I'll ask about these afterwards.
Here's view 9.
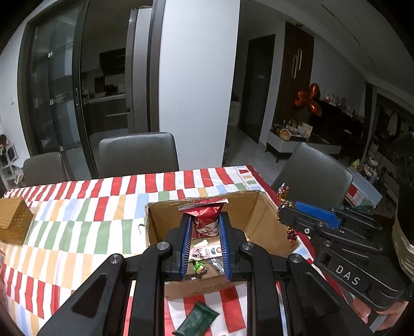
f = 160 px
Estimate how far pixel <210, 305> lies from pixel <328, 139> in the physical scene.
338.4 centimetres

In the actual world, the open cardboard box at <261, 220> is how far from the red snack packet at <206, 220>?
25.4 centimetres

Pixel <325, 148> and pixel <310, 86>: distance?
118.1 centimetres

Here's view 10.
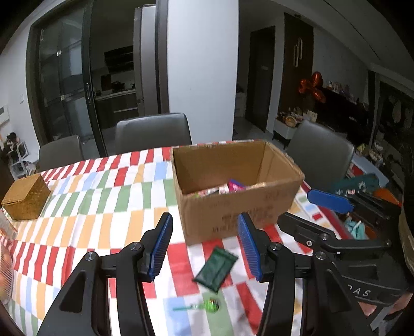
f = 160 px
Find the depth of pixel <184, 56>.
99.2 centimetres

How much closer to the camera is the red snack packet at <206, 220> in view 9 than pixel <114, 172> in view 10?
39.4 centimetres

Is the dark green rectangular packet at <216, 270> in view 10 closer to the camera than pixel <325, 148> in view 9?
yes

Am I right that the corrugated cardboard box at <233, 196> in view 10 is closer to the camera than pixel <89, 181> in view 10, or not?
yes

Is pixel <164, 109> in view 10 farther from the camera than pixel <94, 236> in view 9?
yes

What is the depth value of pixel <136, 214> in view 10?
36.5 centimetres

